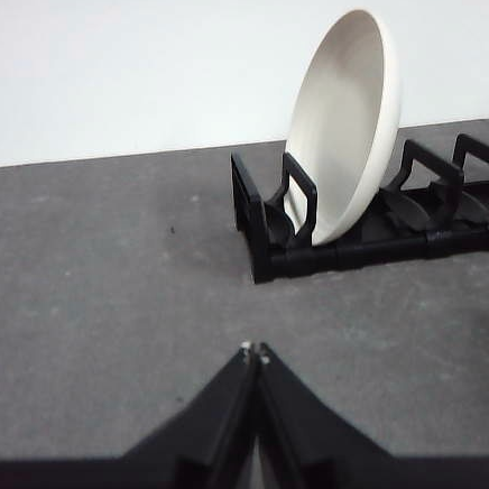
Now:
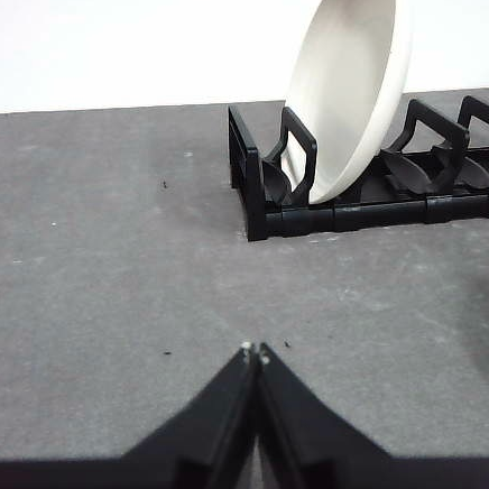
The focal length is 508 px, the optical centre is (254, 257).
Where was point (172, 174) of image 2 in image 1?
[179, 219]
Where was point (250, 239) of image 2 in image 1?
[257, 281]
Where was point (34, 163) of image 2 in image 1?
[47, 213]
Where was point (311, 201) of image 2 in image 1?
[314, 243]
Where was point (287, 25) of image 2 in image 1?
[285, 70]
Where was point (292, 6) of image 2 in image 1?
[289, 52]
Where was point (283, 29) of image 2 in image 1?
[281, 74]
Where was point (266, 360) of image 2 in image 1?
on the gripper
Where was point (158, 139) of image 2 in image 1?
[165, 185]
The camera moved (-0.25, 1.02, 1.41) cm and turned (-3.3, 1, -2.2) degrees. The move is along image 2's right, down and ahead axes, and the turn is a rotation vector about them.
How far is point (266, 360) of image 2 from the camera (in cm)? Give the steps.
Match in image 1: it moves with the camera, so can't triangulate
Depth ≈ 11.7 cm
